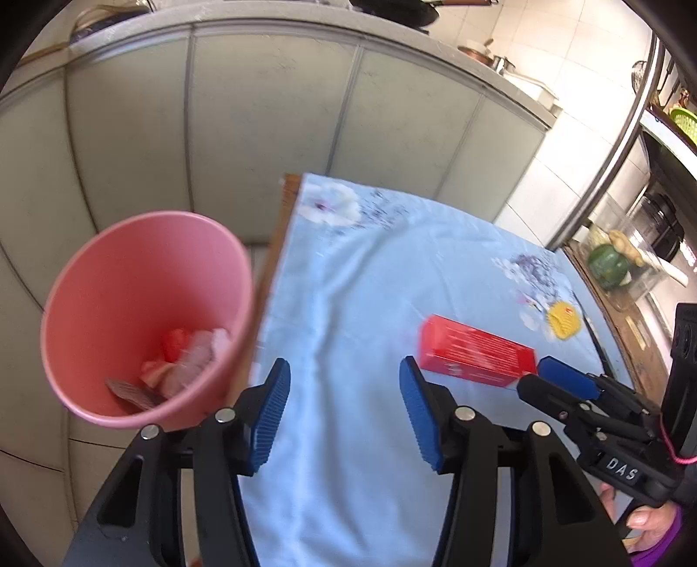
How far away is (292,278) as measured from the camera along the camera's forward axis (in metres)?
0.233

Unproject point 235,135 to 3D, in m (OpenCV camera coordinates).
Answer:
(-0.280, -0.403, 0.545)

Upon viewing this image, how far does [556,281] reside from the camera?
0.368m

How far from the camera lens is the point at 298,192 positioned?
316 millimetres

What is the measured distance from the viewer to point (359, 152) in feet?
2.223

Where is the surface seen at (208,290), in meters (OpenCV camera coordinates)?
(-0.172, -0.008, 0.301)

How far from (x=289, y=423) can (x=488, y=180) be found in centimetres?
103.0

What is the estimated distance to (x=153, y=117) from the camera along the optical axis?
0.415 m

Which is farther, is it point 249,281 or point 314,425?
point 249,281

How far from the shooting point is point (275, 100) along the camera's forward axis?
1.641 feet

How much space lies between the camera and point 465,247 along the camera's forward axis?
13.54 inches

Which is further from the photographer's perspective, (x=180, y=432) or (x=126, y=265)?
(x=126, y=265)

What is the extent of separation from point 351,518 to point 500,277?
33.8 cm

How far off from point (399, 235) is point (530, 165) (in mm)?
931

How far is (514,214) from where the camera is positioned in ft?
3.045

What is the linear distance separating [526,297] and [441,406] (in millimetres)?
332

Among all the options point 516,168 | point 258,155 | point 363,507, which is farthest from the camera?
point 516,168

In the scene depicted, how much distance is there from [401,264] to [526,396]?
0.190m

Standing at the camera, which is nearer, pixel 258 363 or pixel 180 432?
pixel 180 432

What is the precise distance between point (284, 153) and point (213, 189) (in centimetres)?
22.6

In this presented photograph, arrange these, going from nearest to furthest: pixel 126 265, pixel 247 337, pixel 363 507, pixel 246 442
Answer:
pixel 246 442 → pixel 363 507 → pixel 247 337 → pixel 126 265

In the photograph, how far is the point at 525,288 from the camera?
1.109ft

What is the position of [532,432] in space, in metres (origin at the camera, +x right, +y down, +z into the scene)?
(0.057, 0.042, 0.061)
